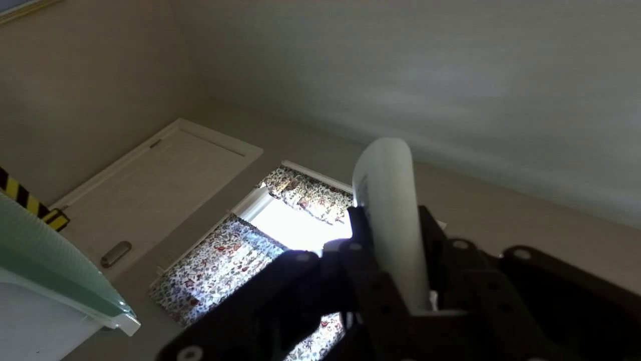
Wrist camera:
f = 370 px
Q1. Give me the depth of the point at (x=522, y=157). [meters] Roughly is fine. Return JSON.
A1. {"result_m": 1.9}

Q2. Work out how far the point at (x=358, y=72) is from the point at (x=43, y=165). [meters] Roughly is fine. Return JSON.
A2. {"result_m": 2.2}

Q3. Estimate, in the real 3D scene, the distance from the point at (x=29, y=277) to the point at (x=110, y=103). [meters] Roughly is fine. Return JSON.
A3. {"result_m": 2.9}

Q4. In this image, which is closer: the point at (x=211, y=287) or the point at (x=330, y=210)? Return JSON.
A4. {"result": "point at (x=211, y=287)"}

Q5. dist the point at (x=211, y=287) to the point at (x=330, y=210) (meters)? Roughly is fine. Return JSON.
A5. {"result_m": 0.8}

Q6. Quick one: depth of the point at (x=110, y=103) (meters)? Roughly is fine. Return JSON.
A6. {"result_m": 2.7}

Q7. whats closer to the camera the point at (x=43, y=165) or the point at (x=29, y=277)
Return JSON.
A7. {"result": "point at (x=29, y=277)"}

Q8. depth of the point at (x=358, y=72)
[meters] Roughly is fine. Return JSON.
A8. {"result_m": 2.2}

